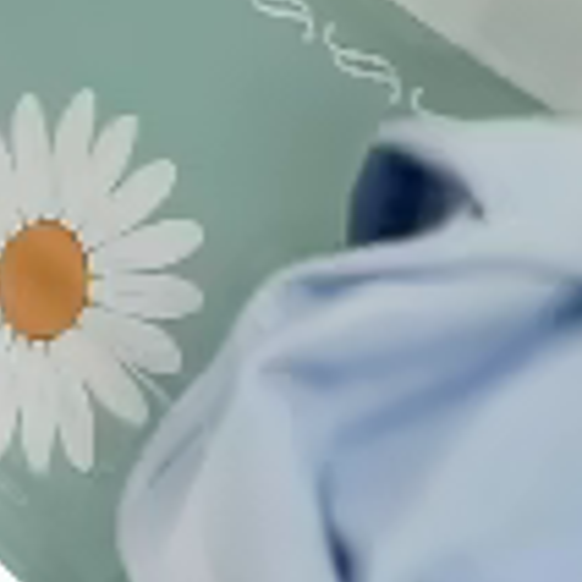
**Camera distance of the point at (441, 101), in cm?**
approx. 37.8 centimeters

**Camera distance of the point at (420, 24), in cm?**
approx. 38.5 centimeters

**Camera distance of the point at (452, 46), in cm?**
approx. 37.9 centimeters

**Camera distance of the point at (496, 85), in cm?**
approx. 37.1 centimeters

